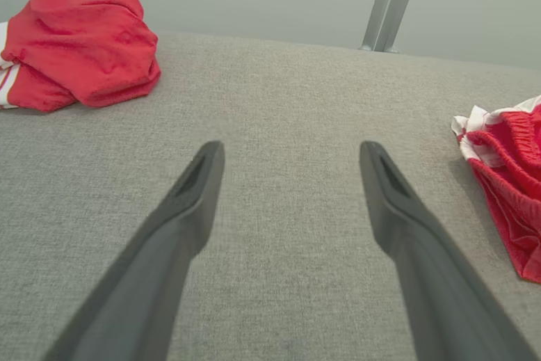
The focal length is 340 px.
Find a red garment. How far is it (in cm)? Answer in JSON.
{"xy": [82, 42], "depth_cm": 27.0}
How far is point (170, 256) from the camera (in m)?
0.07
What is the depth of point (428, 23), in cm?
76.8
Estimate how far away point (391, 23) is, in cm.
76.4
